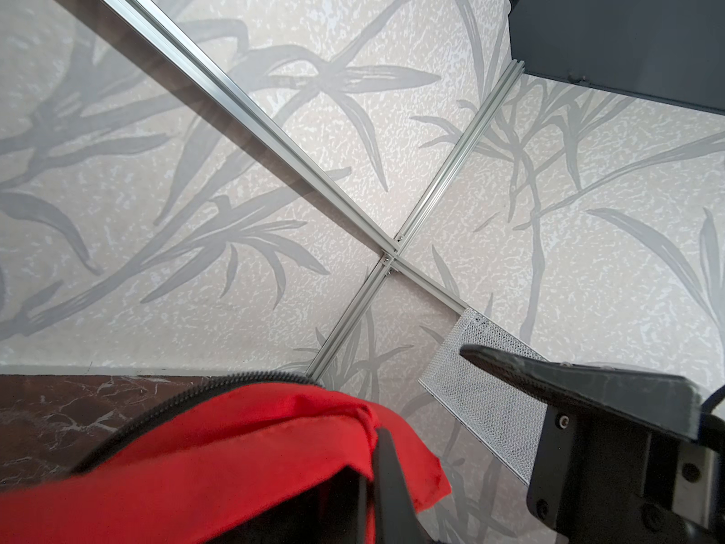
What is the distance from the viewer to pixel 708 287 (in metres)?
0.525

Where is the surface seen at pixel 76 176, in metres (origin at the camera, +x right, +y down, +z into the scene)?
(-0.311, -0.097, 0.341)

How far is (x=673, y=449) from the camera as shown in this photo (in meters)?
0.118

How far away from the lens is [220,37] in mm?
366

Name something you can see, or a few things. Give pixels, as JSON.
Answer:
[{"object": "black zipper track", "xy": [200, 391]}]

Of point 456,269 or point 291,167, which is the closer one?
point 291,167

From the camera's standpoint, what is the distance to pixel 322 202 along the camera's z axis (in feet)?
1.961

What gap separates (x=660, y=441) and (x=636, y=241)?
0.643 meters

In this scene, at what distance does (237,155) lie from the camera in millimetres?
447

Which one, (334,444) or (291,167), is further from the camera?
(291,167)

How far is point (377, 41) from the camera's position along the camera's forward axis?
1.666 ft

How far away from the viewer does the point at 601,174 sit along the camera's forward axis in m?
0.653

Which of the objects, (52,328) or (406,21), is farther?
(406,21)

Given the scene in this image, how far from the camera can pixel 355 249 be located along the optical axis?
74.0cm

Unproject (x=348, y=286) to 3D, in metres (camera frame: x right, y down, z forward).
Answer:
(-0.036, 0.036, 0.794)

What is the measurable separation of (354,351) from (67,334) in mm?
568

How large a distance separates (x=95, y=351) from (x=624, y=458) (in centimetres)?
58.2

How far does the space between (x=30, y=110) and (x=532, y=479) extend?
19.28 inches
